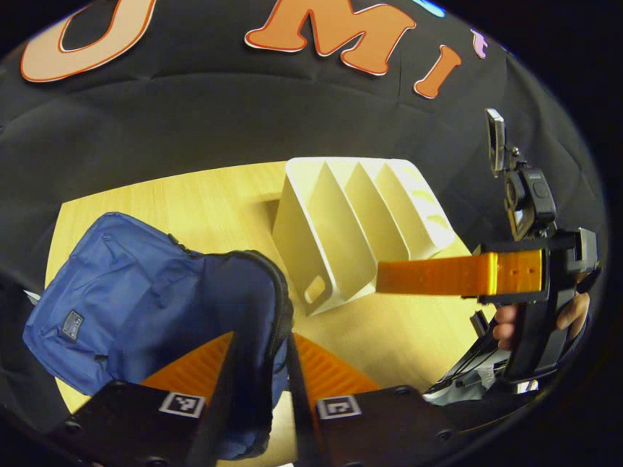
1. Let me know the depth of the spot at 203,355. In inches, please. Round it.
4 in
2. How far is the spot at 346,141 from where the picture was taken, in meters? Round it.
0.71 m
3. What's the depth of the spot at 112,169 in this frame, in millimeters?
379 mm
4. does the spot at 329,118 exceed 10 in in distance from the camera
Yes
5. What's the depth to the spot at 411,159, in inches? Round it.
30 in
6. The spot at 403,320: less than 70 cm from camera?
Yes
